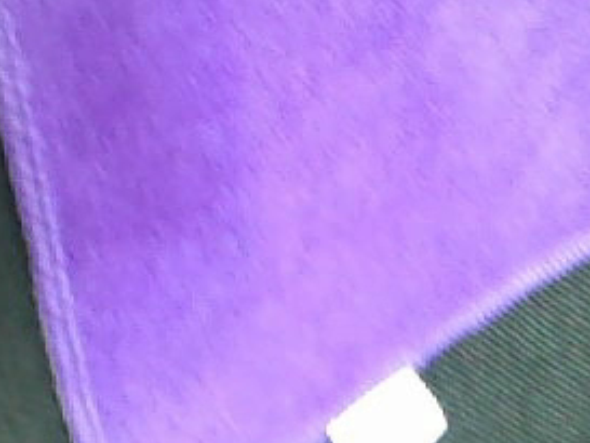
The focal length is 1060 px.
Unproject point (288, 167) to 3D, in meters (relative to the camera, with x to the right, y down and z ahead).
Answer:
(-0.001, -0.009, 0.179)

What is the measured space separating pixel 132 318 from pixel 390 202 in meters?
0.06

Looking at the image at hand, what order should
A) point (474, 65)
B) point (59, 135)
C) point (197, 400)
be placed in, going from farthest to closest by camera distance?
point (474, 65), point (197, 400), point (59, 135)

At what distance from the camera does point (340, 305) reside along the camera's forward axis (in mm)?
196

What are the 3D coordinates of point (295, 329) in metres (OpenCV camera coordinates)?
(0.000, 0.019, 0.188)

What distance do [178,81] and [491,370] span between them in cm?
11.6

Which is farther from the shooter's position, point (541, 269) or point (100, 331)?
point (541, 269)

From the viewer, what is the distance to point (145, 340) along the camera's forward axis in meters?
0.16

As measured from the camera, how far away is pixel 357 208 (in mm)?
194

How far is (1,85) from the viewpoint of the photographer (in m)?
0.14

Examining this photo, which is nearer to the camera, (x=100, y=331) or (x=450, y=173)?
(x=100, y=331)

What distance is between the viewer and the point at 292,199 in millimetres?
181

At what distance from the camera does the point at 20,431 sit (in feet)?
0.49

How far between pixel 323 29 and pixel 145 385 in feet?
0.22

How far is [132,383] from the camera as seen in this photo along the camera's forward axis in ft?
0.53

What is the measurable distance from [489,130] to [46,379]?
0.11 m

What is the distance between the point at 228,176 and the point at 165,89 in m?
0.02

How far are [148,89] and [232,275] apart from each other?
0.118 ft

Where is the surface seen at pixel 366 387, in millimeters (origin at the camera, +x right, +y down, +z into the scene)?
(14, 32, 206)

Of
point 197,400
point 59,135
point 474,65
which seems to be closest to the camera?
point 59,135

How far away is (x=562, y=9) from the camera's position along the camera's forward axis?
0.23 meters

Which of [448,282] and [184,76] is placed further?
[448,282]

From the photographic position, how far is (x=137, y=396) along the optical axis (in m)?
0.16
